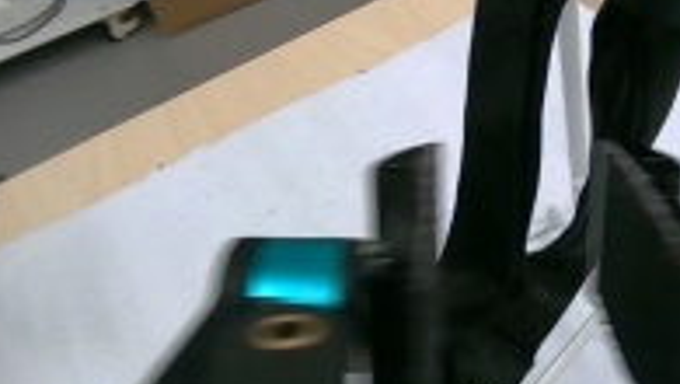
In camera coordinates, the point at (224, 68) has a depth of 175.4 centimetres.
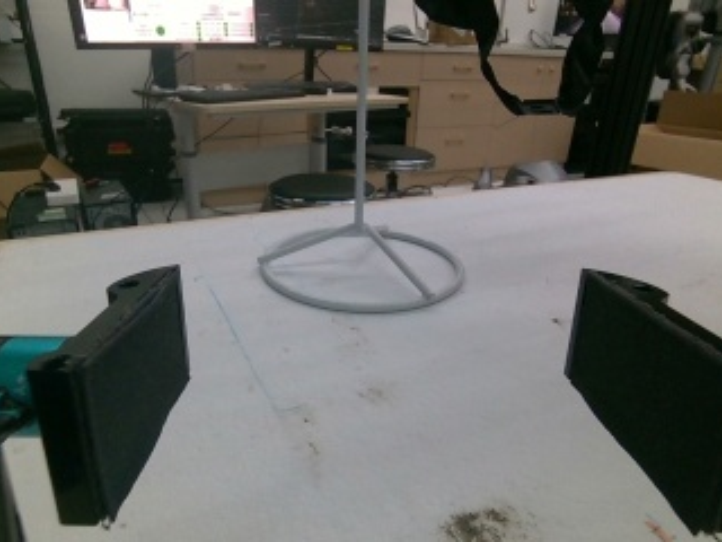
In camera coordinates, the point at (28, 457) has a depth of 17.4 centimetres.
